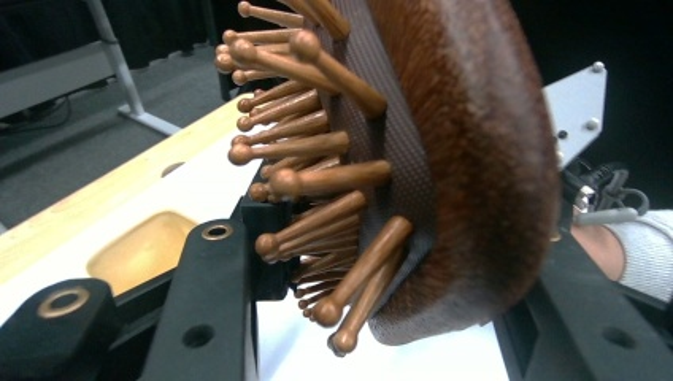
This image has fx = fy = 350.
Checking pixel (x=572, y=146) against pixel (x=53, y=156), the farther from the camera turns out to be pixel (x=53, y=156).
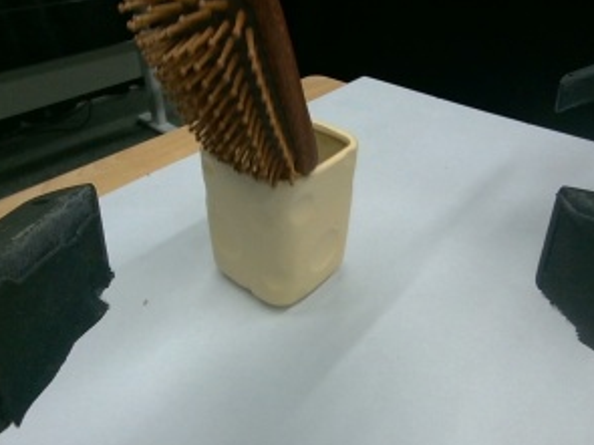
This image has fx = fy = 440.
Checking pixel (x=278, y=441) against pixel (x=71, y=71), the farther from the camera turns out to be pixel (x=71, y=71).
